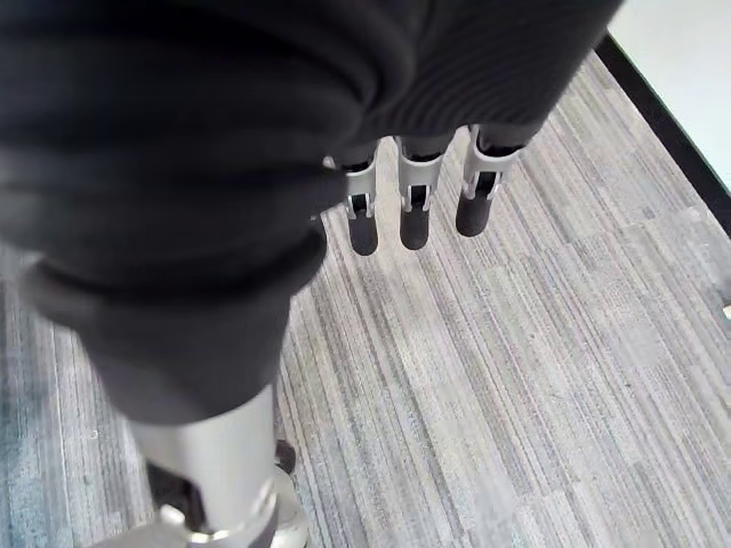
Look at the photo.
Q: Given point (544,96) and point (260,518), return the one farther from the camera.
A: Point (260,518) is the more distant one.
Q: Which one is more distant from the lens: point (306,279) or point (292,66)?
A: It's point (306,279).
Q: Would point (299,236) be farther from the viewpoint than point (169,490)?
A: nope
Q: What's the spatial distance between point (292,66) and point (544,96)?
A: It comes to 2.2 in.
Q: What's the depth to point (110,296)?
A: 2.4 in, roughly.
